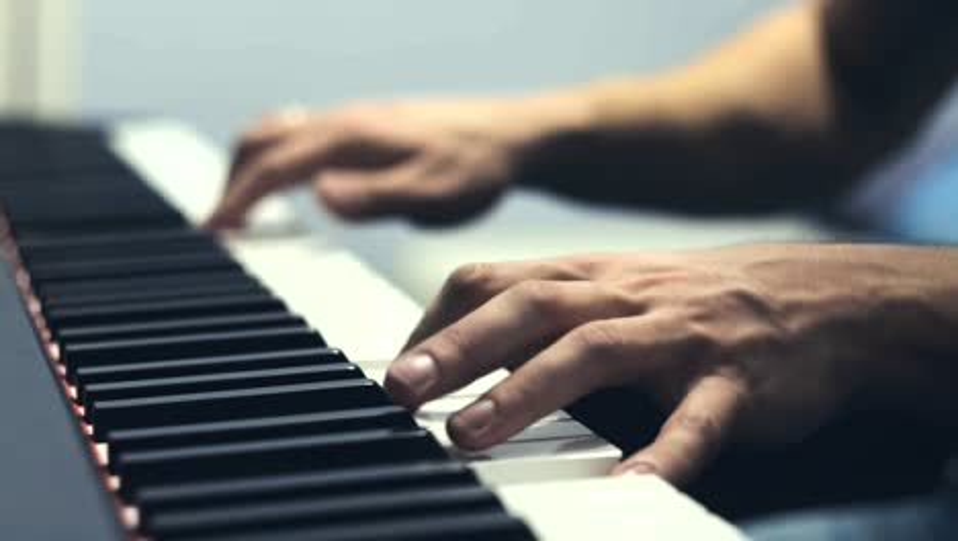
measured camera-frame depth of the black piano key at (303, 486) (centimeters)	76.6
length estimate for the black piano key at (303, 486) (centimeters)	9.0
